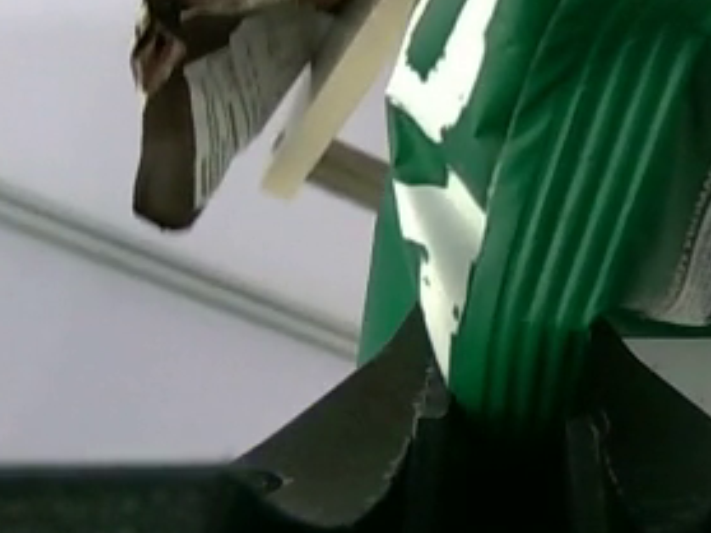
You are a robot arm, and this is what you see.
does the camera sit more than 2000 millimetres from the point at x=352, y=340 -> No.
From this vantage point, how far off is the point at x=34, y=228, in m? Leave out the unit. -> 1.030
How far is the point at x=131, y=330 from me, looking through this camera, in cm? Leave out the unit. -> 104.1
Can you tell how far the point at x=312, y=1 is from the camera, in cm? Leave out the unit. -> 32.5
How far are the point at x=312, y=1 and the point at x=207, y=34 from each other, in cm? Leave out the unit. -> 6.5
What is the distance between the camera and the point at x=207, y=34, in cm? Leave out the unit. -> 37.7
